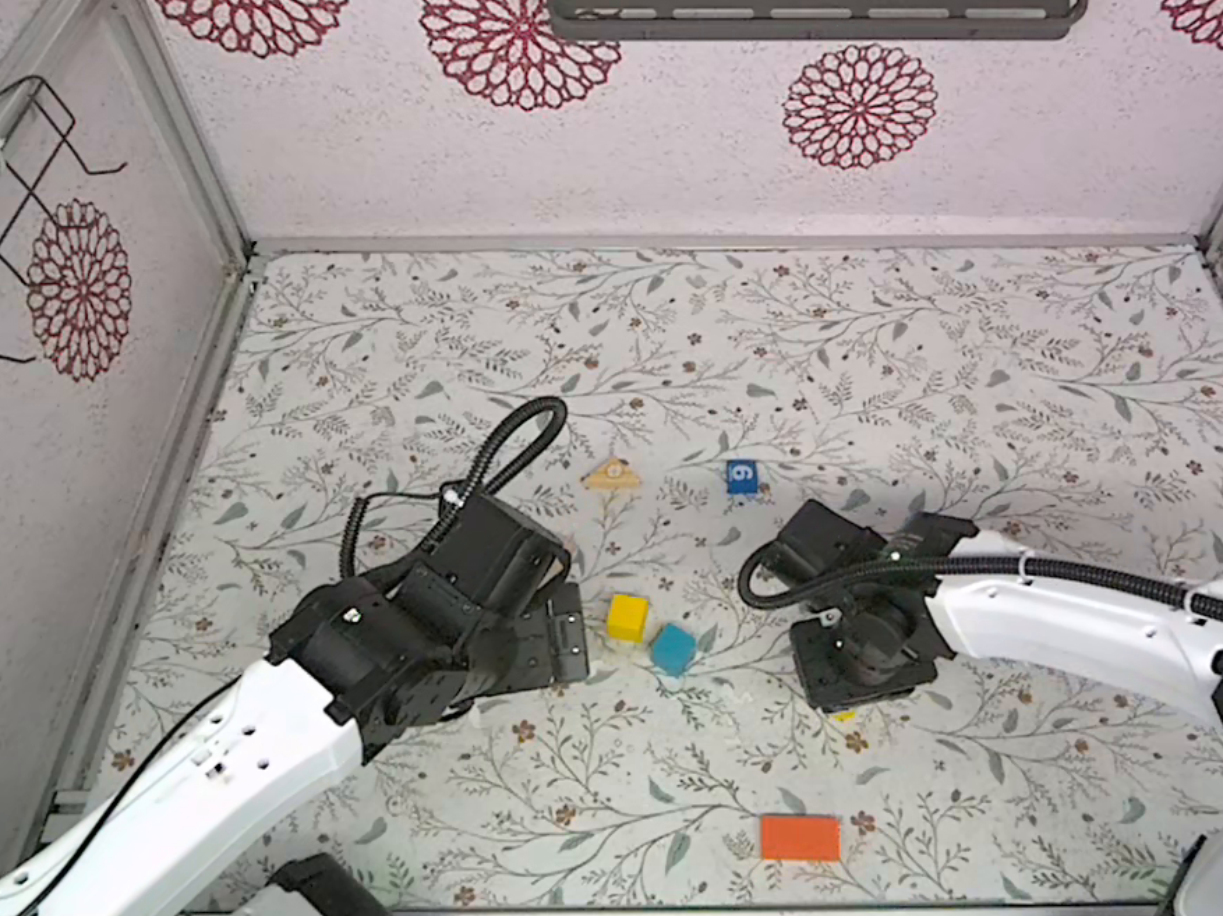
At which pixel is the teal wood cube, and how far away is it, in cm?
(672, 649), 92.4 cm
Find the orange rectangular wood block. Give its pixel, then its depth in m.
(781, 837), 0.820 m
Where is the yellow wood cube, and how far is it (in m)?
(628, 616), 0.913 m
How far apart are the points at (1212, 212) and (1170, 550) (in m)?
0.477
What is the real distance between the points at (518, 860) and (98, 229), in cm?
70.4
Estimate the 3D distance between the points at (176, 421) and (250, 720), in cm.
73.5
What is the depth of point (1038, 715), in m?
0.885
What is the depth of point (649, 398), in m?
1.092
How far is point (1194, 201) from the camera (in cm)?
125.2
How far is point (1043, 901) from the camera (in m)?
0.796
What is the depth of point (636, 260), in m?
1.232
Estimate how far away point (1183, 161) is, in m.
1.201
